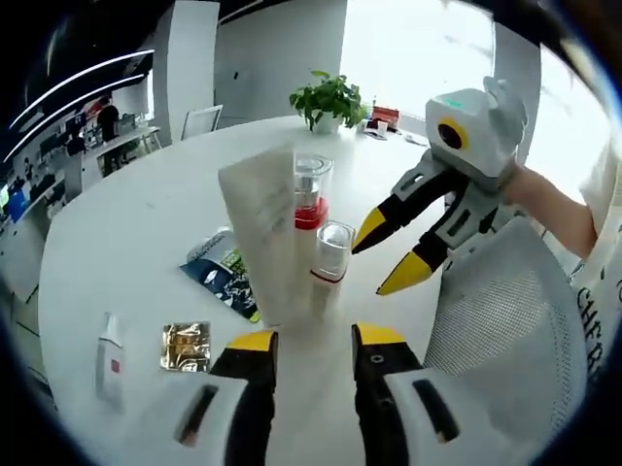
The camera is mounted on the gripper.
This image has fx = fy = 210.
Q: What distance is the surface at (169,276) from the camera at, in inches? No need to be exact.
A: Around 9 in.
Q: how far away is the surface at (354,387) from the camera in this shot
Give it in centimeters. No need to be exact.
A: 16 cm, roughly.
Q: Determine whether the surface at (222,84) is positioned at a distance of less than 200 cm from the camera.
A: No
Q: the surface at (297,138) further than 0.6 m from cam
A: Yes
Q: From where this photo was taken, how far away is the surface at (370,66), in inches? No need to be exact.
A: Somewhere near 66 in.
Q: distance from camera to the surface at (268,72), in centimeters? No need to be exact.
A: The surface at (268,72) sits about 213 cm away.
